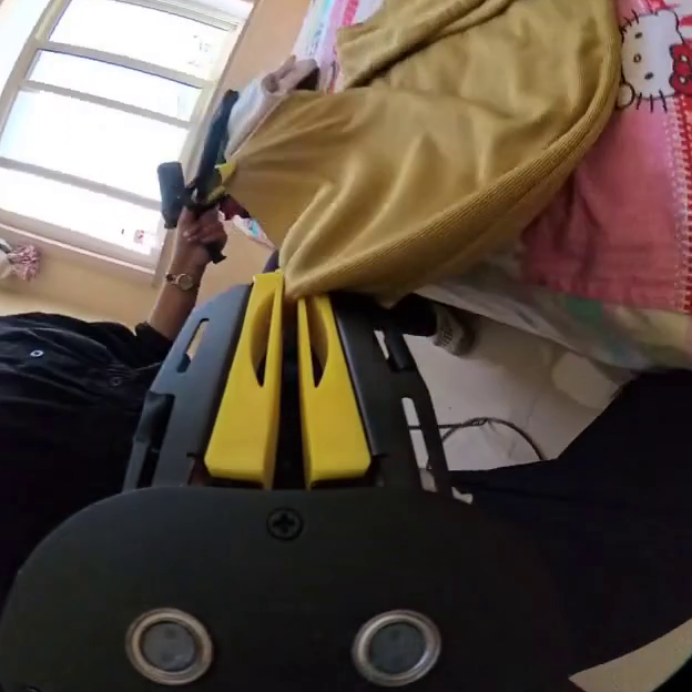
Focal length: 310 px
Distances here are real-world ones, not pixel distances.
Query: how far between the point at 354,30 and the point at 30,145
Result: Estimated: 201.5 centimeters.
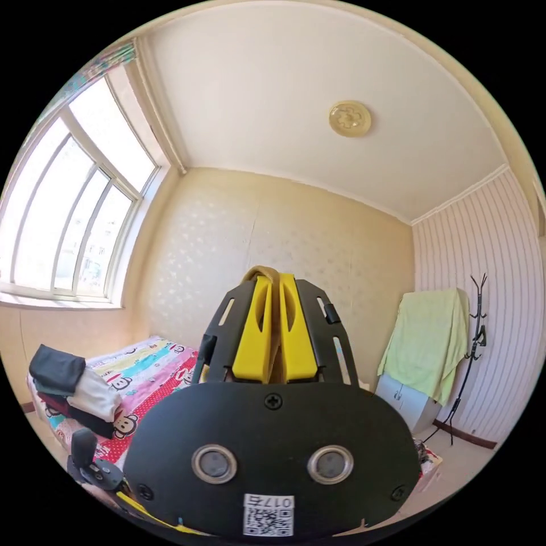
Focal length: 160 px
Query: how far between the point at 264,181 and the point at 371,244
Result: Estimated: 174.8 centimeters.
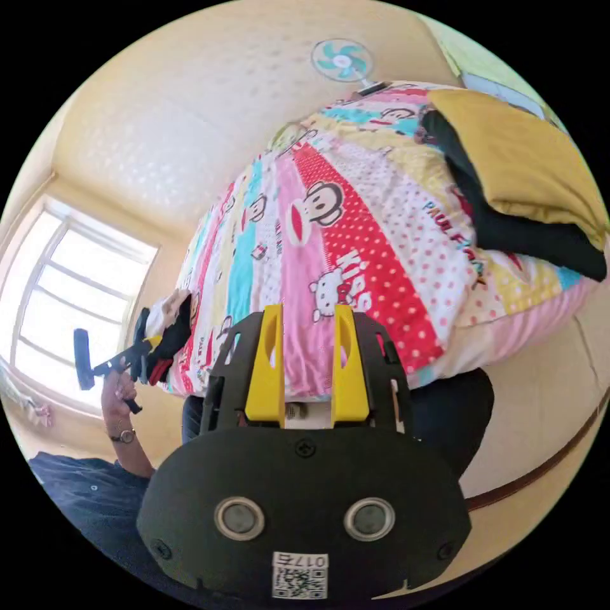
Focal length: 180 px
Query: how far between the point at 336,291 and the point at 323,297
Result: Estimated: 2.3 centimeters.
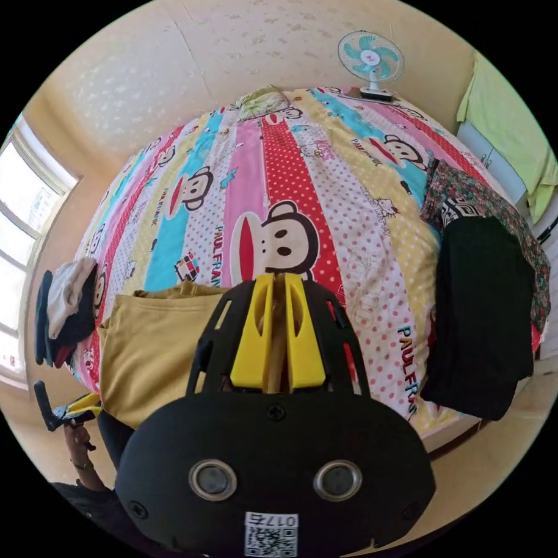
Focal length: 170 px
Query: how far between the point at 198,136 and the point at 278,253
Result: Estimated: 86.7 centimeters.
